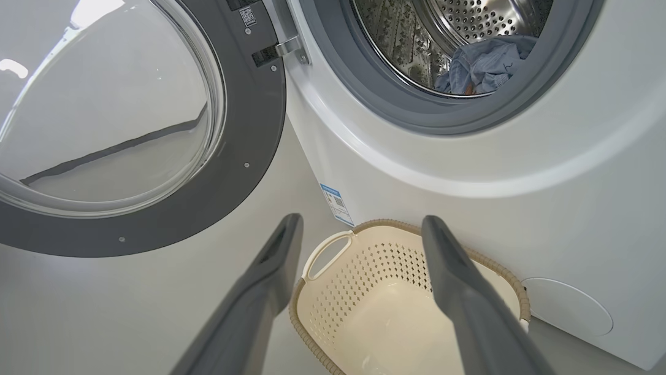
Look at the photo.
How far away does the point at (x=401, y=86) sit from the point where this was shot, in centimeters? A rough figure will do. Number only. 41
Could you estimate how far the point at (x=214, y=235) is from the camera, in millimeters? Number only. 827
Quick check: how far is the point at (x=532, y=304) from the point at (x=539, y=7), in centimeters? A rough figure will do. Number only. 45
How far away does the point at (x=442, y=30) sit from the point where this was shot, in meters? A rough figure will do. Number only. 0.53
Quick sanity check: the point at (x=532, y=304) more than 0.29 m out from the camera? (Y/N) Y
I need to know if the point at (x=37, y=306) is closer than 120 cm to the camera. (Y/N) Y
